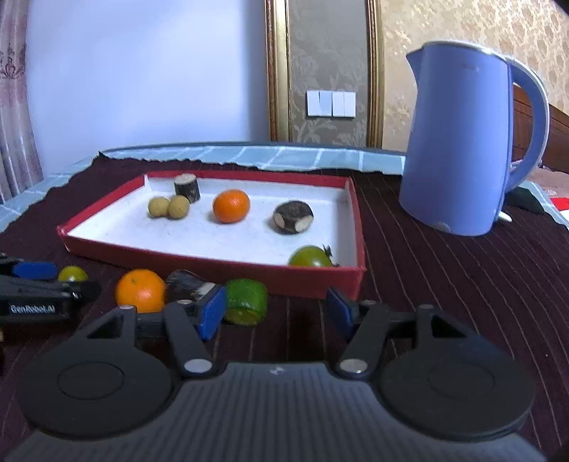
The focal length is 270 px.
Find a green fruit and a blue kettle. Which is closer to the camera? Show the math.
Green fruit: pixel (309, 255), depth ≈ 19.5 cm
Blue kettle: pixel (457, 173), depth ≈ 24.5 cm
Depths: 19.5 < 24.5
Closer to the camera: green fruit
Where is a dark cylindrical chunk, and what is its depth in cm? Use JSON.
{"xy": [184, 183], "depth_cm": 33.6}
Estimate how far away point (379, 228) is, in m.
0.285
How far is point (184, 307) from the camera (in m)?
0.093
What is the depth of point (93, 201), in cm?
39.8
